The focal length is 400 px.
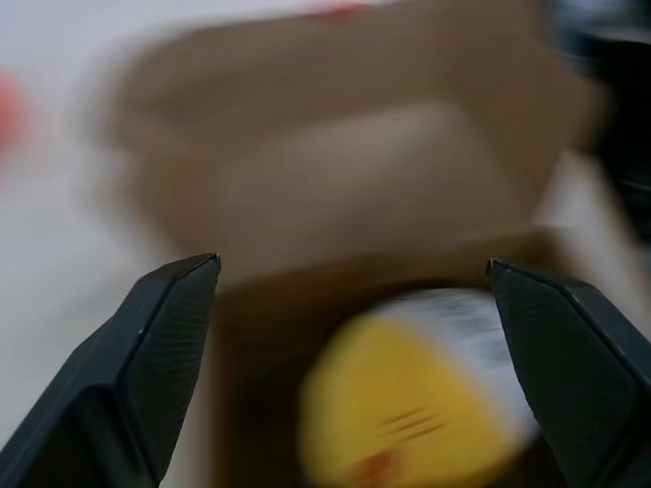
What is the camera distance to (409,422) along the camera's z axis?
0.14 metres

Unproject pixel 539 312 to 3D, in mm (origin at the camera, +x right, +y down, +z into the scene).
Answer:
(42, 13, 78)

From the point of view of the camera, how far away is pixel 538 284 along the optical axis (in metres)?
0.08

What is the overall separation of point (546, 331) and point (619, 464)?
0.02 m

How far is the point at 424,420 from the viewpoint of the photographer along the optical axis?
0.14 m

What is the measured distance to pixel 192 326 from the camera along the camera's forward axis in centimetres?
8.1

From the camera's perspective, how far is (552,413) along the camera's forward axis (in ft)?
0.25

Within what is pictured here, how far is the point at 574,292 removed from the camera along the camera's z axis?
72 mm

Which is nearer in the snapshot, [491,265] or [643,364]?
[643,364]

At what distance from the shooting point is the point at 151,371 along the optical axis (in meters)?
0.06

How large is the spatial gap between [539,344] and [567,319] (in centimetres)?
1.1

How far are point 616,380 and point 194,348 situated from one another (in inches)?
2.94

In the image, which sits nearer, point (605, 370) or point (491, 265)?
point (605, 370)

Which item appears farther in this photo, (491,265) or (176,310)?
(491,265)

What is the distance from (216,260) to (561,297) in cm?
7.6

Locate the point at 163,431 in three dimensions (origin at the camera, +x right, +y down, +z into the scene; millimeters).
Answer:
(-28, 32, 68)

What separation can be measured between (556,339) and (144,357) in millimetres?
70

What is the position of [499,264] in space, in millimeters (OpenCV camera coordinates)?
(43, 5, 99)

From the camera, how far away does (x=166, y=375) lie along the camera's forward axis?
6.9 centimetres

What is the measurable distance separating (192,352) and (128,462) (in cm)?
2.5

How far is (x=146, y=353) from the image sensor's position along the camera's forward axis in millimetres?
61
